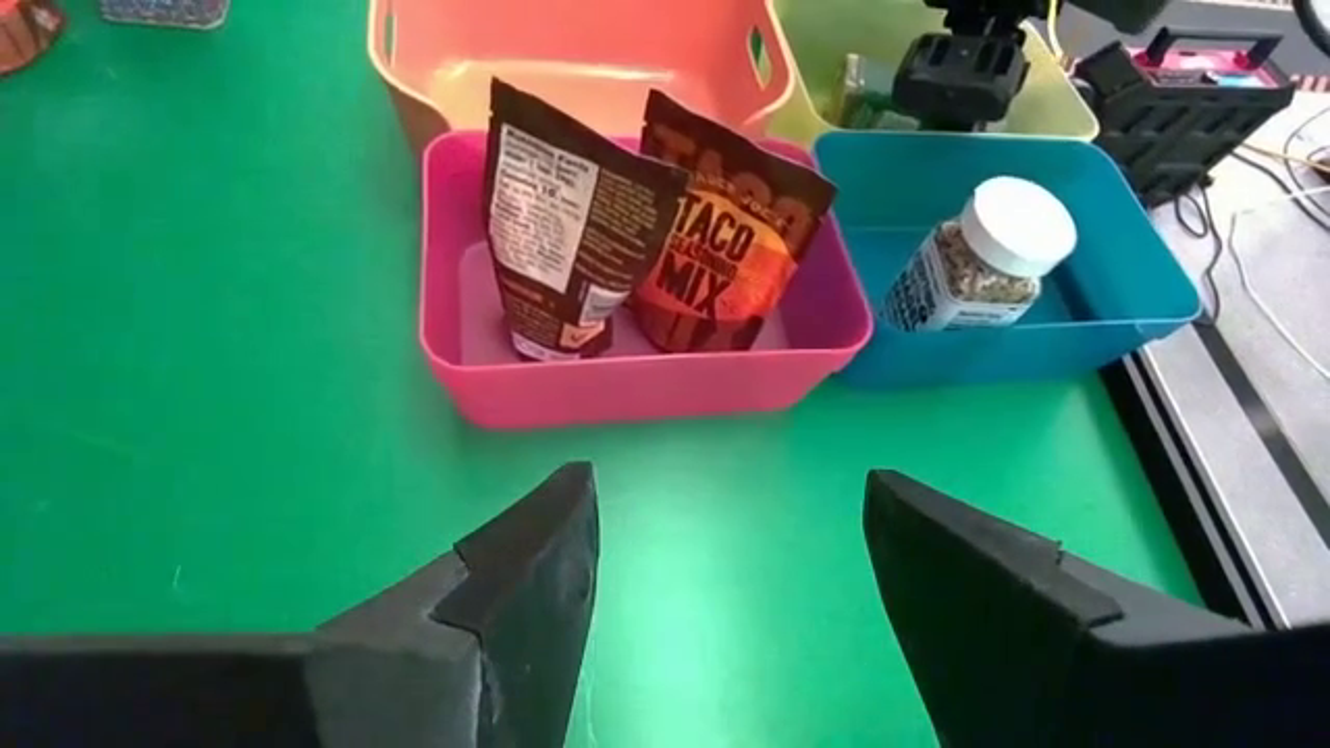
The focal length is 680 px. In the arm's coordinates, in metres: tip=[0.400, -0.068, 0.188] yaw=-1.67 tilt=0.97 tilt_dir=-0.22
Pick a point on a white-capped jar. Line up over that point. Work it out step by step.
White-capped jar: pixel (979, 254)
Going straight down, the gripper lands at: (617, 690)
Gap right in the image ≈ 0.130 m
Gap up in the image ≈ 0.154 m
Image right, in the arm's axes = (cos(yaw), sin(yaw)) = (cos(-1.67), sin(-1.67)) = (-0.099, -0.995)
Image up, in the arm's axes = (-sin(yaw), cos(yaw)) = (0.995, -0.099)
Move = gap right × image right + gap up × image up = 0.130 × (-0.099, -0.995) + 0.154 × (0.995, -0.099) = (0.140, -0.145) m
New position = tip + move = (0.400, -0.068) + (0.140, -0.145) = (0.540, -0.213) m
Length of the move = √(0.140² + (-0.145)²) = 0.202 m
Lined up to begin with (within 0.02 m)? 0.202 ≥ 0.02, so no
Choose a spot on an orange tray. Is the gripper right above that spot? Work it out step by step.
Orange tray: pixel (572, 52)
Going straight down, the gripper lands at: (617, 690)
Gap right in the image ≈ -0.053 m
Gap up in the image ≈ 0.363 m
Image right, in the arm's axes = (cos(yaw), sin(yaw)) = (cos(-1.67), sin(-1.67)) = (-0.099, -0.995)
Image up, in the arm's axes = (-sin(yaw), cos(yaw)) = (0.995, -0.099)
Move = gap right × image right + gap up × image up = -0.053 × (-0.099, -0.995) + 0.363 × (0.995, -0.099) = (0.366, 0.017) m
New position = tip + move = (0.400, -0.068) + (0.366, 0.017) = (0.766, -0.051) m
Length of the move = √(0.366² + 0.017²) = 0.366 m
Lined up (within 0.02 m)? 0.366 ≥ 0.02, so no
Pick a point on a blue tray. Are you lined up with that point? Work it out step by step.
Blue tray: pixel (1125, 281)
Going straight down, the gripper lands at: (617, 690)
Gap right in the image ≈ 0.265 m
Gap up in the image ≈ 0.208 m
Image right, in the arm's axes = (cos(yaw), sin(yaw)) = (cos(-1.67), sin(-1.67)) = (-0.099, -0.995)
Image up, in the arm's axes = (-sin(yaw), cos(yaw)) = (0.995, -0.099)
Move = gap right × image right + gap up × image up = 0.265 × (-0.099, -0.995) + 0.208 × (0.995, -0.099) = (0.181, -0.284) m
New position = tip + move = (0.400, -0.068) + (0.181, -0.284) = (0.581, -0.352) m
Length of the move = √(0.181² + (-0.284)²) = 0.337 m
Lined up (within 0.02 m)? 0.337 ≥ 0.02, so no
